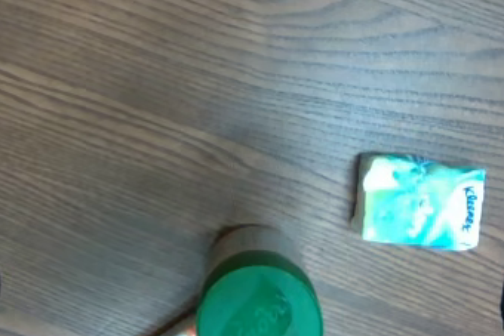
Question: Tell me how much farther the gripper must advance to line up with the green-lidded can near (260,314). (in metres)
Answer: The green-lidded can near (260,314): 0.098 metres.

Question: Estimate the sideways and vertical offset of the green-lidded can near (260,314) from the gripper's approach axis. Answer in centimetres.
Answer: You'd move 1.6 centimetres right and 12.7 centimetres down.

